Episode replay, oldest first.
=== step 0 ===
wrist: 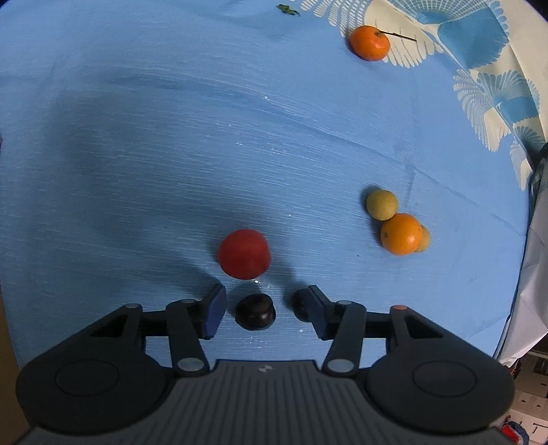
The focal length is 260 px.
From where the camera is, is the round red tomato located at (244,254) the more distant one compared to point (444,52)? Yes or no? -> no
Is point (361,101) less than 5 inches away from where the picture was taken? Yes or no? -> no
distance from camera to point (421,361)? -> 2.1 inches
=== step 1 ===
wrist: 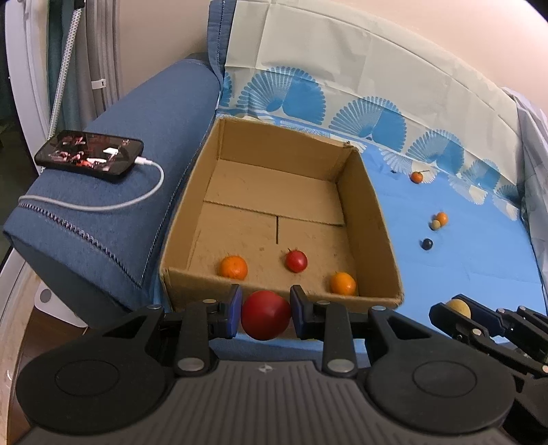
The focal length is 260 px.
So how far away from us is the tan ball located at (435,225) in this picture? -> 22.0 inches
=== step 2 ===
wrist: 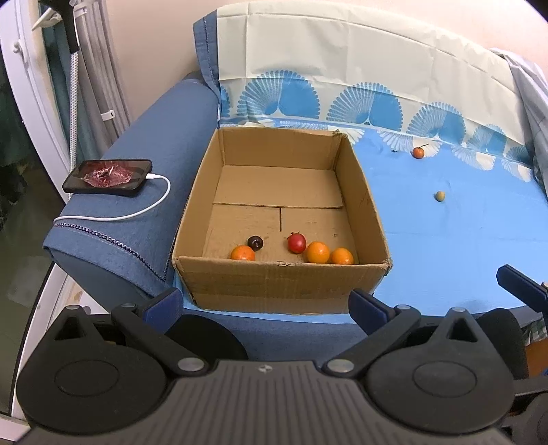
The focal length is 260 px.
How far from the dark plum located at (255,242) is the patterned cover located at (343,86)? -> 23.6 inches
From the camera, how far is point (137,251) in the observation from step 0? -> 5.7 inches
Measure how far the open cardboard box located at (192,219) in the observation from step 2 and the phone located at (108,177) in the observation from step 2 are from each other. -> 6.2 inches
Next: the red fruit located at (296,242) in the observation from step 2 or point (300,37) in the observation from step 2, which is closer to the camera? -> the red fruit located at (296,242) in the observation from step 2
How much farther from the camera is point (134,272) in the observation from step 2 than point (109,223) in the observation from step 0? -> 6.3 inches
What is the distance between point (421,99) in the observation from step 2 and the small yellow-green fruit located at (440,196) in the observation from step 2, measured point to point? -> 15.5 inches
